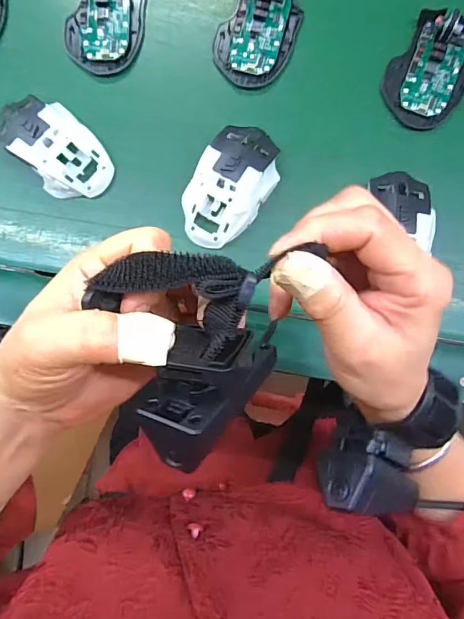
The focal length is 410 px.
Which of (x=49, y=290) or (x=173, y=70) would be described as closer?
(x=49, y=290)

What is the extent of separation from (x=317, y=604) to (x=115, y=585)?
10.5 centimetres

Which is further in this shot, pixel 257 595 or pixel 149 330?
pixel 257 595

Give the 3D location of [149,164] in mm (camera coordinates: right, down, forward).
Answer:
(-76, -139, 394)

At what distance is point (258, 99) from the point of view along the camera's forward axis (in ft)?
1.279

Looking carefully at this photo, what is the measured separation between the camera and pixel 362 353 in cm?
17.7

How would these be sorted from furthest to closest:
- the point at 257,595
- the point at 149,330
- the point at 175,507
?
the point at 175,507 → the point at 257,595 → the point at 149,330

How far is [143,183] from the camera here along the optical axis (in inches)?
15.47

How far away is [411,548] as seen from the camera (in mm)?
297

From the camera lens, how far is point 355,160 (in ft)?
1.212

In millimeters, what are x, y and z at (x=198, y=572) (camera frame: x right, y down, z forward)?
(-16, 138, 224)

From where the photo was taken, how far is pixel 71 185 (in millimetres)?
378

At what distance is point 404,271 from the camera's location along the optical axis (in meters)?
0.166

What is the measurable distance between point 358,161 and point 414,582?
321 millimetres

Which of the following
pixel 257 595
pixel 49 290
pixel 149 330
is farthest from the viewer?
pixel 257 595

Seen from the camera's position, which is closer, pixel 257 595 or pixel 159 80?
pixel 257 595

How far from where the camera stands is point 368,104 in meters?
0.381

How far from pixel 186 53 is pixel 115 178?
143 mm

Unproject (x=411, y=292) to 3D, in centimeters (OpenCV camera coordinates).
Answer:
(7.6, -0.8, 16.9)

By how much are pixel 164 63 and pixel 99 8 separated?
0.259 feet

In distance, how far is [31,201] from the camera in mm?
396

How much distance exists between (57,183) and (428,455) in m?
0.361

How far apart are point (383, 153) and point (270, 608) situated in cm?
35.5
